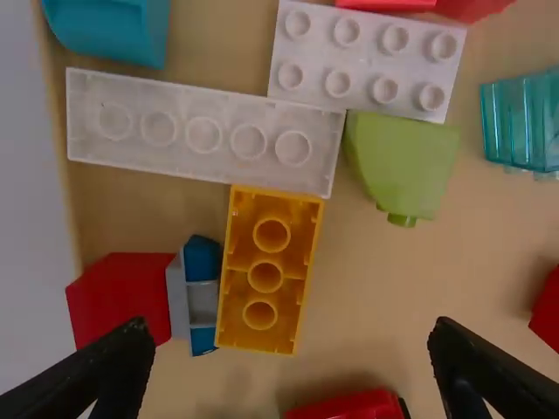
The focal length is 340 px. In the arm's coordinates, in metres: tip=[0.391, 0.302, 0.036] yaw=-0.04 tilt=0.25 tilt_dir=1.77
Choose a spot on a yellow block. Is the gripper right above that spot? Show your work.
Yellow block: at (272, 224)
Spot straight below the gripper: (294, 284)
Offset right in the image ~ -0.008 m
Offset up in the image ~ 0.023 m
Image right, in the arm's axes = (cos(yaw), sin(yaw)) = (cos(-0.04), sin(-0.04)) = (0.999, -0.040)
Image up, in the arm's axes = (-sin(yaw), cos(yaw)) = (0.040, 0.999)
Move = offset right * image right + offset up * image up = -0.008 * (0.999, -0.040) + 0.023 * (0.040, 0.999) = (-0.007, 0.023) m
New position = tip + move = (0.391, 0.302) + (-0.007, 0.023) = (0.384, 0.325) m
Length of the move = sqrt((-0.007)**2 + 0.023**2) = 0.024 m
Lined up (within 0.02 m)? 0.024 >= 0.02, so no
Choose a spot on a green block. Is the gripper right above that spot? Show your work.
Green block: at (403, 157)
Spot straight below the gripper: (294, 284)
Offset right in the image ~ 0.033 m
Offset up in the image ~ 0.048 m
Image right, in the arm's axes = (cos(yaw), sin(yaw)) = (cos(-0.04), sin(-0.04)) = (0.999, -0.040)
Image up, in the arm's axes = (-sin(yaw), cos(yaw)) = (0.040, 0.999)
Move = offset right * image right + offset up * image up = 0.033 * (0.999, -0.040) + 0.048 * (0.040, 0.999) = (0.035, 0.047) m
New position = tip + move = (0.391, 0.302) + (0.035, 0.047) = (0.426, 0.349) m
Length of the move = sqrt(0.035**2 + 0.047**2) = 0.059 m
Lined up (within 0.02 m)? 0.059 >= 0.02, so no
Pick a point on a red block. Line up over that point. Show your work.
Red block: at (123, 287)
Spot straight below the gripper: (294, 284)
Offset right in the image ~ -0.063 m
Offset up in the image ~ 0.000 m
Image right, in the arm's axes = (cos(yaw), sin(yaw)) = (cos(-0.04), sin(-0.04)) = (0.999, -0.040)
Image up, in the arm's axes = (-sin(yaw), cos(yaw)) = (0.040, 0.999)
Move = offset right * image right + offset up * image up = -0.063 * (0.999, -0.040) + 0.000 * (0.040, 0.999) = (-0.063, 0.003) m
New position = tip + move = (0.391, 0.302) + (-0.063, 0.003) = (0.328, 0.305) m
Length of the move = sqrt((-0.063)**2 + 0.003**2) = 0.063 m
Lined up already (within 0.02 m)? 0.063 >= 0.02, so no
